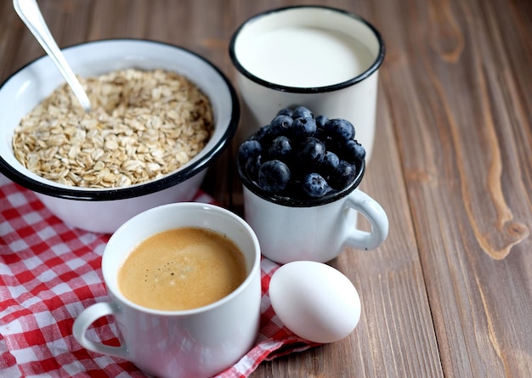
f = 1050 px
How much is the width of the white egg? -> 1.7 in.
From this photo, how wide is the blueberry at x=274, y=176? -> 0.7 in.
Report the depth value at the enamel cup rim at x=307, y=88. -> 25.8 in.
Compute the norm of the vector from the blueberry at x=274, y=176 to the enamel cup rim at x=307, y=88. -> 3.2 in.
How far back from the lens is the blueberry at x=274, y=176? -> 23.7 in.
